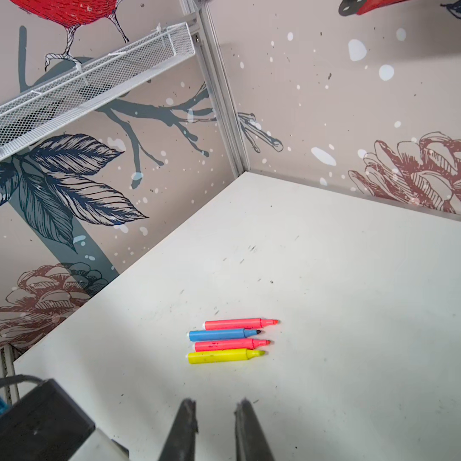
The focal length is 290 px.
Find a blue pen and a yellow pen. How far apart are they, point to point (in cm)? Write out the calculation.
Blue pen: at (216, 333), depth ≈ 45.4 cm
Yellow pen: at (236, 354), depth ≈ 42.2 cm
Difference across the image ≈ 3.6 cm
Depth difference = 45.4 − 42.2 = 3.2 cm
Straight-line distance = √(difference across the image² + depth difference²) = √(3.6² + 3.2²) = 4.8 cm
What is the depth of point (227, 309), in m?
0.50
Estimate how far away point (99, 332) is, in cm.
56.6
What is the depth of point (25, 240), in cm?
59.6
